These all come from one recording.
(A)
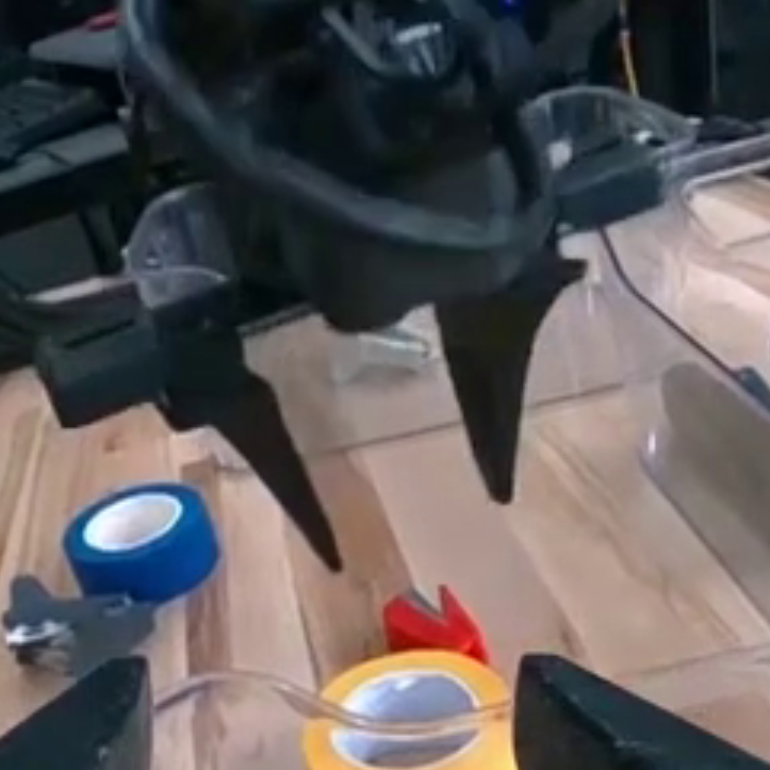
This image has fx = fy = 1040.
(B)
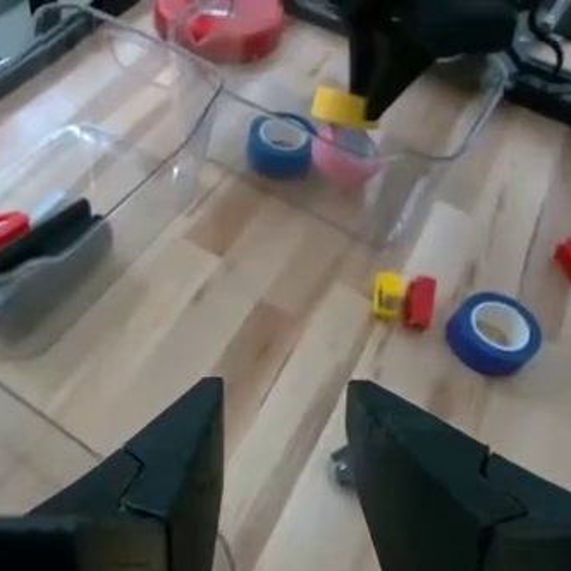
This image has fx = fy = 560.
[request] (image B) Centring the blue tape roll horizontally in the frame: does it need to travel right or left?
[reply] left
